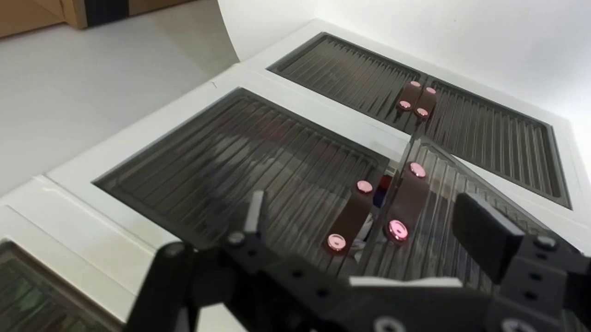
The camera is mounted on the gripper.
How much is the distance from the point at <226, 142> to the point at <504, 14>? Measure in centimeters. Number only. 47.3
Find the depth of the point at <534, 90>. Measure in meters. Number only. 0.543
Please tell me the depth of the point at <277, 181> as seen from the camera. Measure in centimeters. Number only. 30.8
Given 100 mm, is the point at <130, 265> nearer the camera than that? No
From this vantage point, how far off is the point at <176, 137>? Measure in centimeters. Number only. 32.1
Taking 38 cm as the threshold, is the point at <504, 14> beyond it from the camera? Yes
